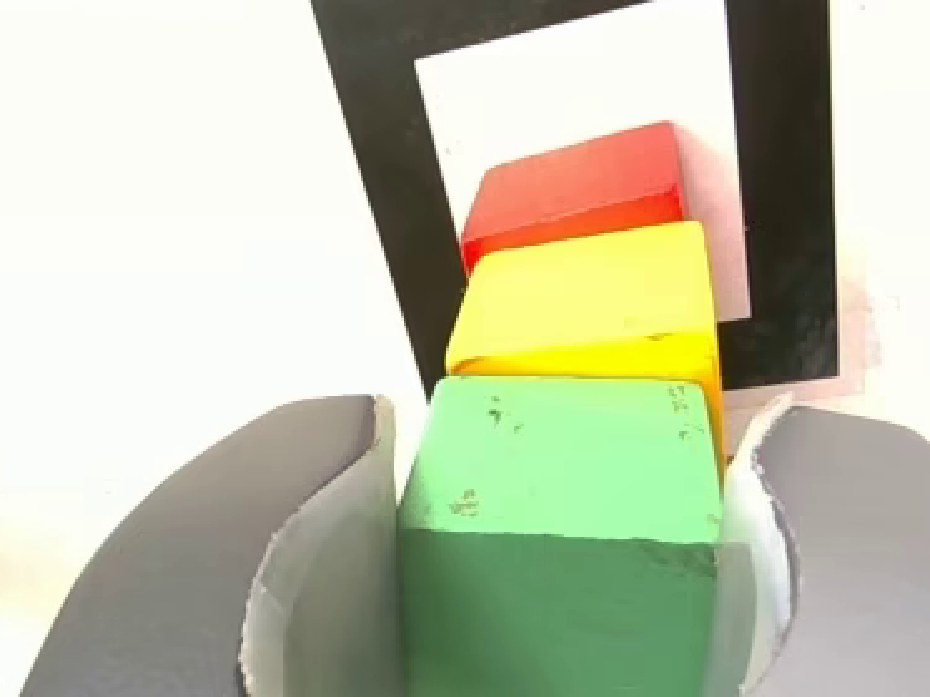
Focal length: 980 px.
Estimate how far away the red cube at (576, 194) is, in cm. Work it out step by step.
Actual size ≈ 4.1 cm
Edges: (464, 223), (682, 167)
Size in the image = √((682 − 464)² + (223 − 167)²) = 225 px
Depth = focal length × actual size ÷ size in the image = 980 × 4.1 ÷ 225 = 17.9 cm
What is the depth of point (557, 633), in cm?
11.3
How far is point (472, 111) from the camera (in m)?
0.206
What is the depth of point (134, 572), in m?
0.089
